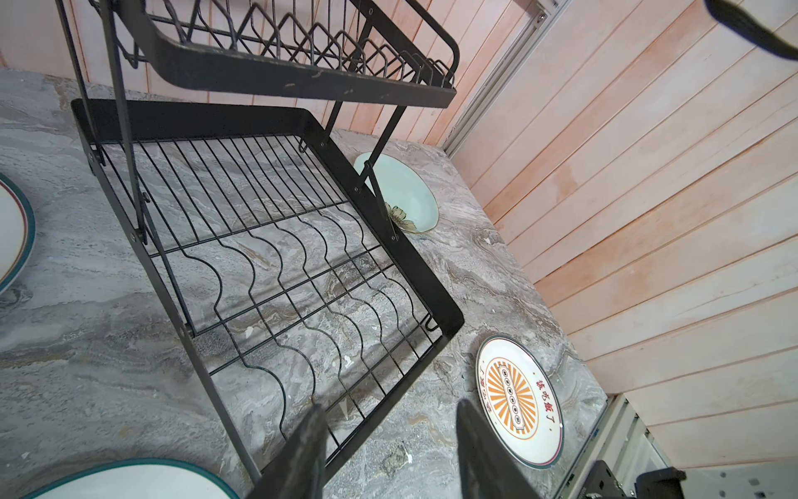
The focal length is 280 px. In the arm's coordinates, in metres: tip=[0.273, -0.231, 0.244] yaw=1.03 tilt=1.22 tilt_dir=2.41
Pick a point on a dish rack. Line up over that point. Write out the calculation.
Dish rack: pixel (302, 81)
Spot straight below the gripper: (266, 480)
Gap right in the image ~ -0.065 m, after correcting for the viewing angle (in raw pixels, the point is right of the landing spot)
Gap up in the image ~ 0.156 m
Image right, in the arm's axes = (cos(yaw), sin(yaw)) = (cos(1.03), sin(1.03)) = (0.515, 0.857)
Image up, in the arm's axes = (-sin(yaw), cos(yaw)) = (-0.857, 0.515)
Move = gap right * image right + gap up * image up = -0.065 * (0.515, 0.857) + 0.156 * (-0.857, 0.515) = (-0.167, 0.025) m
New position = tip + move = (0.273, -0.231) + (-0.167, 0.025) = (0.106, -0.206) m
Length of the move = sqrt((-0.167)**2 + 0.025**2) = 0.169 m
Lined up before the move (within 0.02 m)? 0.169 >= 0.02, so no
